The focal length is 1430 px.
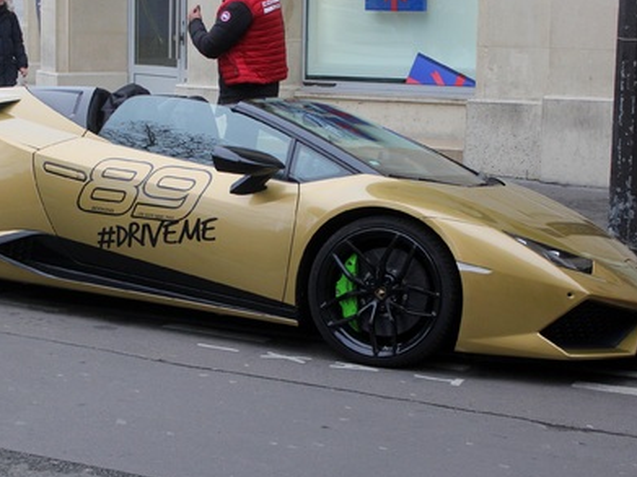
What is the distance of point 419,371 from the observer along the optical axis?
672cm

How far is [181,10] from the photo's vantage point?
627 inches

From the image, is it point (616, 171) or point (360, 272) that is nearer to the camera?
point (360, 272)

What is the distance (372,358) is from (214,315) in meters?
1.31

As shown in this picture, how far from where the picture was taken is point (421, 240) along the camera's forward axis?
659 centimetres

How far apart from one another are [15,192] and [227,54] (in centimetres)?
314

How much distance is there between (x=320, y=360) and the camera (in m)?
6.88

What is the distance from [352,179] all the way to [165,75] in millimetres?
9937

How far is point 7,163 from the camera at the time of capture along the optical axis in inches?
298

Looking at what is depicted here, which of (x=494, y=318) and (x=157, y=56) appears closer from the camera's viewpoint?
(x=494, y=318)

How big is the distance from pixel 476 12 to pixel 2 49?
447cm

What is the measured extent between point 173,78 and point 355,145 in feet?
30.5

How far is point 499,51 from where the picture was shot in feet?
42.0

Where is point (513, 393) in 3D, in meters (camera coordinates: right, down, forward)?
(0.87, 0.69, 6.45)

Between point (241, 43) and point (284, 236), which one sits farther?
point (241, 43)

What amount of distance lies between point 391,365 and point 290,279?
2.10 ft

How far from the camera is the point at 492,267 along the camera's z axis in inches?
254

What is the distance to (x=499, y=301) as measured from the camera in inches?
255

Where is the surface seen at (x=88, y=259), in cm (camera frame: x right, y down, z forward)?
(-119, 11, 739)

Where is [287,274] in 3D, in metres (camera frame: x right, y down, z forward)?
(-0.15, 0.17, 6.88)

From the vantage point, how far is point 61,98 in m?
7.91

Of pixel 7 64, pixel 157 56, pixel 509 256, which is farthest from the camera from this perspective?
pixel 157 56

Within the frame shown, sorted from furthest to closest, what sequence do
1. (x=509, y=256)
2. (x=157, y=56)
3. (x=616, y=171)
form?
(x=157, y=56) → (x=616, y=171) → (x=509, y=256)
